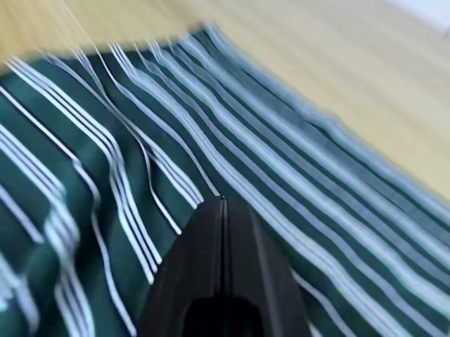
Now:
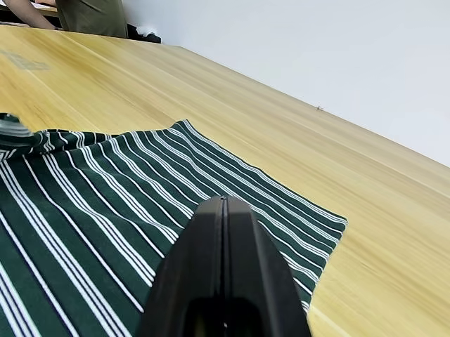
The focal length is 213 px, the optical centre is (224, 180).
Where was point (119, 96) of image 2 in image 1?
out of view
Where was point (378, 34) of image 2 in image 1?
out of view
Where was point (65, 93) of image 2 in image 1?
out of view
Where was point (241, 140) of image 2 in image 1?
[309, 60]
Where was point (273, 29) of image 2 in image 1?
out of view
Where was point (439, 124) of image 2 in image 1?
out of view
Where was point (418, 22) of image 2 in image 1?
out of view
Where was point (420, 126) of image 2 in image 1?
out of view
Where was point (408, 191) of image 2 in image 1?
out of view
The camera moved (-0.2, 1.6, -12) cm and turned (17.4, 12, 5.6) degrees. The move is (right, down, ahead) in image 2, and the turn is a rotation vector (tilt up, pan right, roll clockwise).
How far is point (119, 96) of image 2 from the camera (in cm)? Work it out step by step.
Match in image 1: out of view, so can't triangulate
Depth by eye ≈ 39.9 cm
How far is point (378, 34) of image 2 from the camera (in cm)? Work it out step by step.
Match in image 1: out of view, so can't triangulate
Depth by eye ≈ 57.5 cm
